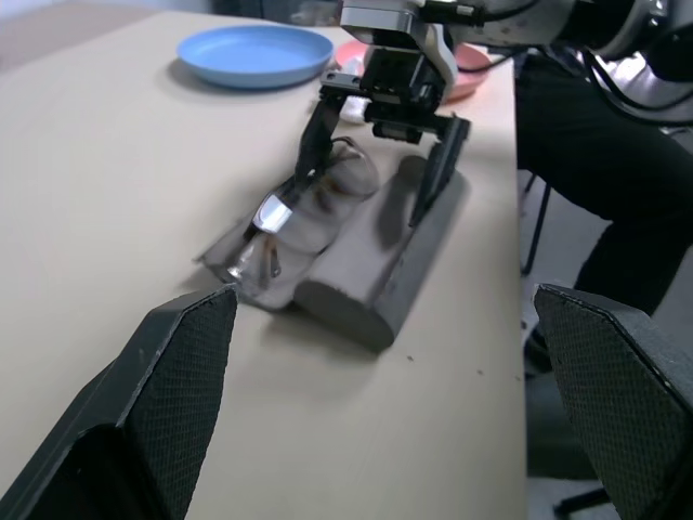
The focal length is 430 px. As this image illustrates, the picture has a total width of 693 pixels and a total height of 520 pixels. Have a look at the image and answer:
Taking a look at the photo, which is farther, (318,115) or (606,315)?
(318,115)

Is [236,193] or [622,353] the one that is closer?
[622,353]

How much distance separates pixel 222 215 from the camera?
0.308 meters

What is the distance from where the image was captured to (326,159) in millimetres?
310

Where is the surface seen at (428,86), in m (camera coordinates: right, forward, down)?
(0.052, 0.281, -0.116)

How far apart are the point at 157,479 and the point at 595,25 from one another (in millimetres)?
370

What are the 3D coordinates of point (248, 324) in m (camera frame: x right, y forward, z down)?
(-0.055, 0.235, 0.035)

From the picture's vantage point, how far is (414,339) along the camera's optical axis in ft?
0.761

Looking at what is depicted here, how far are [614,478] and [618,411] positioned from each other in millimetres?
12

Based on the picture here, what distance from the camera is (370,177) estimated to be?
30.9cm

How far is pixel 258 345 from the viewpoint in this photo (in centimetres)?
22.5

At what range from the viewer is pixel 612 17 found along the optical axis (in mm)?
294

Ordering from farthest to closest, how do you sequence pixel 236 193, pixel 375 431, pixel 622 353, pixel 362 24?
pixel 236 193 → pixel 362 24 → pixel 375 431 → pixel 622 353

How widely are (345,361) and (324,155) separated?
15.7 cm

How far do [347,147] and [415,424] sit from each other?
20.6 cm

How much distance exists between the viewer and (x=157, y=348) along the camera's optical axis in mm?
67

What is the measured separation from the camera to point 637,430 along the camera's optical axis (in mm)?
66

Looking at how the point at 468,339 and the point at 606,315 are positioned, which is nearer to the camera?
the point at 606,315

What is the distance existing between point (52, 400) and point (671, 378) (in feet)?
0.767

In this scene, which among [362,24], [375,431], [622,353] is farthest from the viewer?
[362,24]

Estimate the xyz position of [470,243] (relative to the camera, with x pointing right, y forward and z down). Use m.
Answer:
(0.084, 0.297, -0.013)

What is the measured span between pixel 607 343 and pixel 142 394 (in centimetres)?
7.6

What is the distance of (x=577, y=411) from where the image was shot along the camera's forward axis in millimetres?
83
